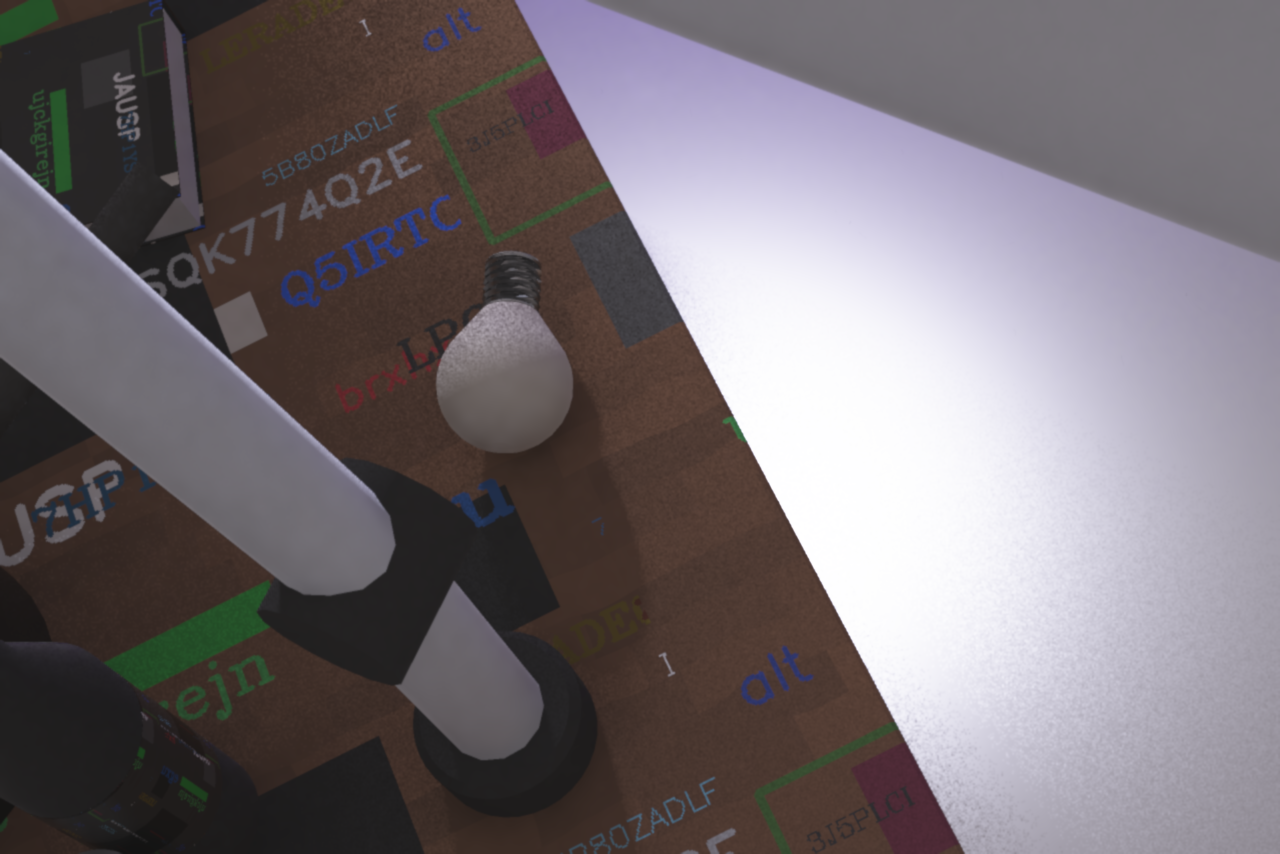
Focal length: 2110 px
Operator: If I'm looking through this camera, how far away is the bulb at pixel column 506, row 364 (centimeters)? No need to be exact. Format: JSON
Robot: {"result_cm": 88}
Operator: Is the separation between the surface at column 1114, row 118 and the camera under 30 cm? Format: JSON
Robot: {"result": true}
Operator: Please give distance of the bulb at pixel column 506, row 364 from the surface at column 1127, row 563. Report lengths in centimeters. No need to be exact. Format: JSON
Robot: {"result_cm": 106}
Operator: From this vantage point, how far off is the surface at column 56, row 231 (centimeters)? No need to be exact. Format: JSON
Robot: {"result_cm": 55}
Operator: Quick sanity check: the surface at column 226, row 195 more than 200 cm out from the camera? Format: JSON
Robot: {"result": false}
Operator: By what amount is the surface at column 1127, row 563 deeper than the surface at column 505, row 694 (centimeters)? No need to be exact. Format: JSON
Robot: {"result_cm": 102}
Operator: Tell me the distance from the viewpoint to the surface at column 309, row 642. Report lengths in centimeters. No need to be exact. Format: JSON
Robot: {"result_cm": 71}
